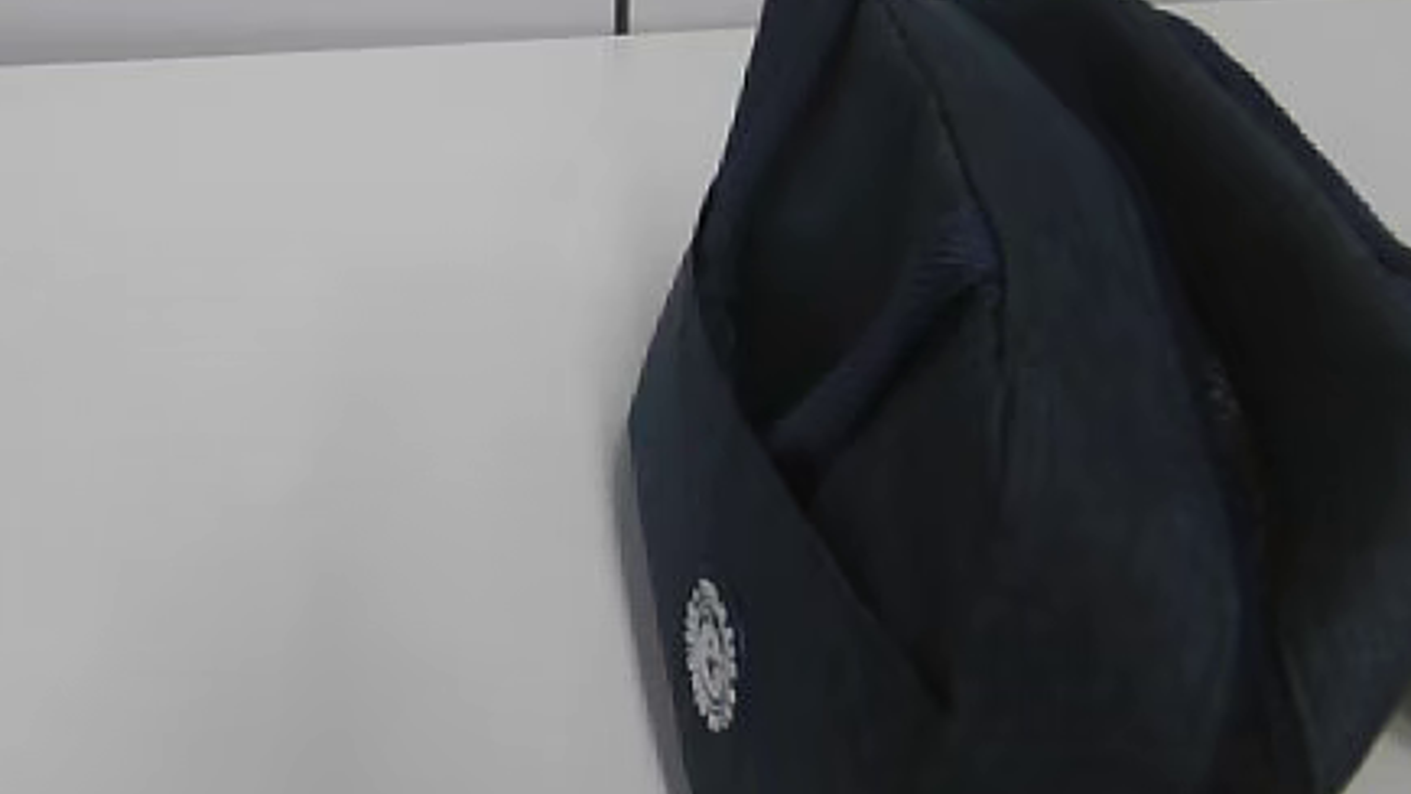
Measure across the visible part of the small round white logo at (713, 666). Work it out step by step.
Actual size ~ 3.2 cm
Edges: (704, 580), (720, 729)
Size in pixels = sqrt((720 - 704)**2 + (729 - 580)**2) = 150 px
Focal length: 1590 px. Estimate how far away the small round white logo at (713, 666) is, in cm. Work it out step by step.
Distance from the camera = focal length * actual size / size in pixels = 1590 * 3.2 / 150 = 33.9 cm
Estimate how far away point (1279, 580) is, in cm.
25.6
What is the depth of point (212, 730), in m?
0.387
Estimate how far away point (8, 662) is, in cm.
40.0
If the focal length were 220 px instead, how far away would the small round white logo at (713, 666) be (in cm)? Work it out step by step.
Distance from the camera = focal length * actual size / size in pixels = 220 * 3.2 / 150 = 4.7 cm
